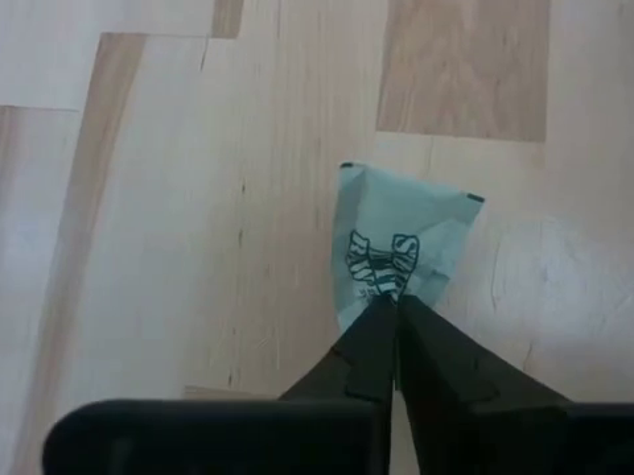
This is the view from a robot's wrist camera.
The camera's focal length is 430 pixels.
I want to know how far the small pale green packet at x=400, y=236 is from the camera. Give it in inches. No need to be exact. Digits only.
4
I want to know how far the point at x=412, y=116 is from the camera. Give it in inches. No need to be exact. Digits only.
4
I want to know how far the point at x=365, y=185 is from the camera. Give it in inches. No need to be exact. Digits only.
4
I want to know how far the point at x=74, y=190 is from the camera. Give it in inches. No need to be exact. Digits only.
5
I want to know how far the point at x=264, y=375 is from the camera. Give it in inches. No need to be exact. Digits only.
4
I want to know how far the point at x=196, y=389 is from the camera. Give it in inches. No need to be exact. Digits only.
4
